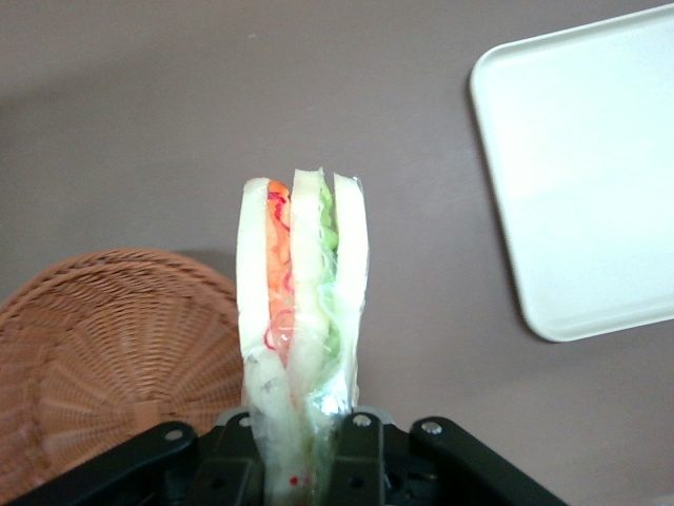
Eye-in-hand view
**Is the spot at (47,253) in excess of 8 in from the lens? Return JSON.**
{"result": true}

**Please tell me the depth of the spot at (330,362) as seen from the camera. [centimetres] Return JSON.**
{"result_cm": 12.0}

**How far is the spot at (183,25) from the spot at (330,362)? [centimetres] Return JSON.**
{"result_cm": 39.1}

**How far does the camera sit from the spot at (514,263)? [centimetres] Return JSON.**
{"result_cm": 36.2}

